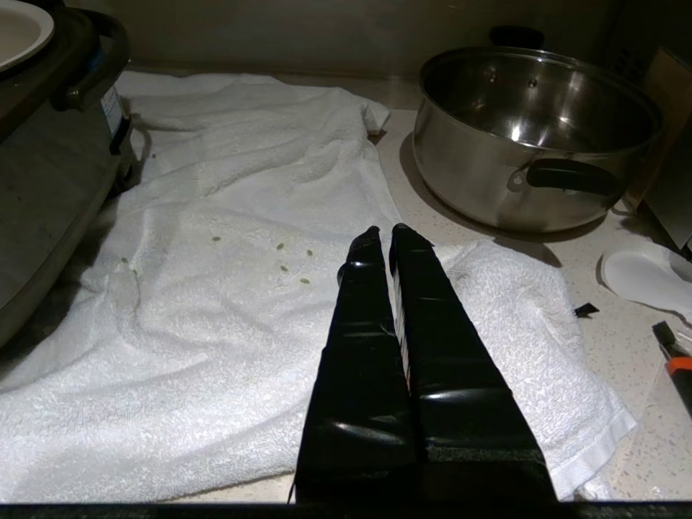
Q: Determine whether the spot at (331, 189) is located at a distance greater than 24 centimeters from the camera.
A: Yes
